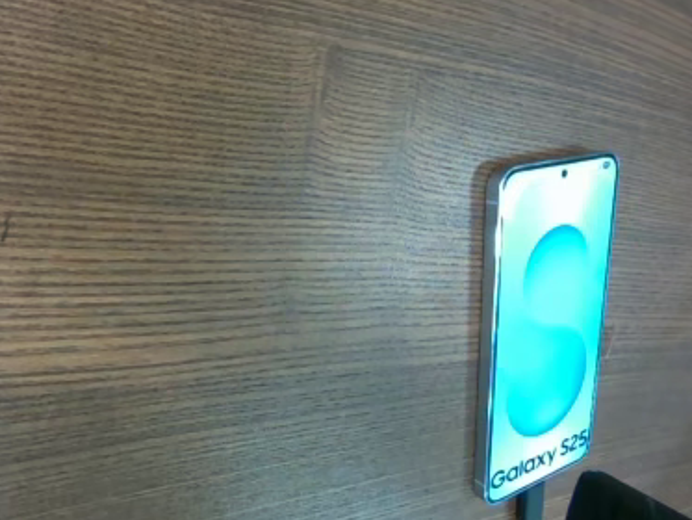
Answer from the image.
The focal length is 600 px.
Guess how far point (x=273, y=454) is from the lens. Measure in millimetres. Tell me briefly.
The estimated depth of point (x=273, y=454) from the camera is 197 millimeters.
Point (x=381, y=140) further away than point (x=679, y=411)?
No
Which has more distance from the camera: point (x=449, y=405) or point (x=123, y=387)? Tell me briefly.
Of point (x=123, y=387) and point (x=449, y=405), the camera is farther from point (x=449, y=405).
